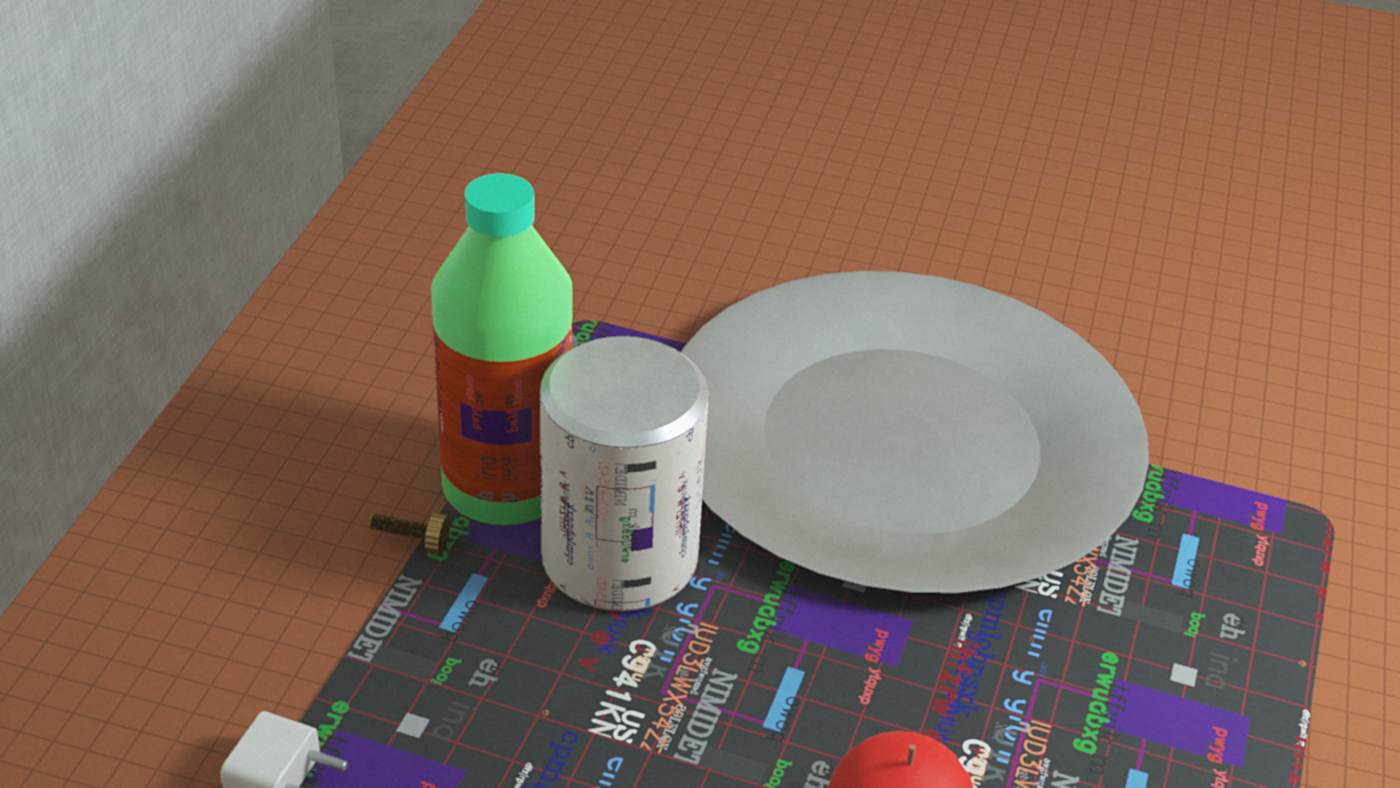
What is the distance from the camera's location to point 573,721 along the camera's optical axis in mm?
828

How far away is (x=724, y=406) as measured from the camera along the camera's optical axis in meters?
0.976

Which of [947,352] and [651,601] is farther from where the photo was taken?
[947,352]

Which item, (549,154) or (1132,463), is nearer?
(1132,463)

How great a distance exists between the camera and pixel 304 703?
0.830 metres

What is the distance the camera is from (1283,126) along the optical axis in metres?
1.233

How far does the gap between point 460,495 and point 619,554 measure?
106mm

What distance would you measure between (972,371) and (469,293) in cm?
30.8

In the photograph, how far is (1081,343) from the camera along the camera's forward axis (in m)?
1.019

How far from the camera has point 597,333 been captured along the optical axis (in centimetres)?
103.4

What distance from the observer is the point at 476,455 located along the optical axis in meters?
0.891

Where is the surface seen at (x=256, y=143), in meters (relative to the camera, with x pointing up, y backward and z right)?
(0.205, -1.551, -0.363)

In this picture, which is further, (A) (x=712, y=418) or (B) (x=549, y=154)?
(B) (x=549, y=154)

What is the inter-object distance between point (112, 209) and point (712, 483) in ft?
2.046

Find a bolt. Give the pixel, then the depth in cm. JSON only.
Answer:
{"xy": [415, 529], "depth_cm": 89.6}

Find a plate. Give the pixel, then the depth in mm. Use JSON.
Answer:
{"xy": [914, 432], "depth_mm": 978}

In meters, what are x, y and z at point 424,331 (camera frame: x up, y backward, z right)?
(0.034, -1.030, -0.150)

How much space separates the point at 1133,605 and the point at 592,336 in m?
0.324

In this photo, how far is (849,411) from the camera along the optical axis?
3.242ft
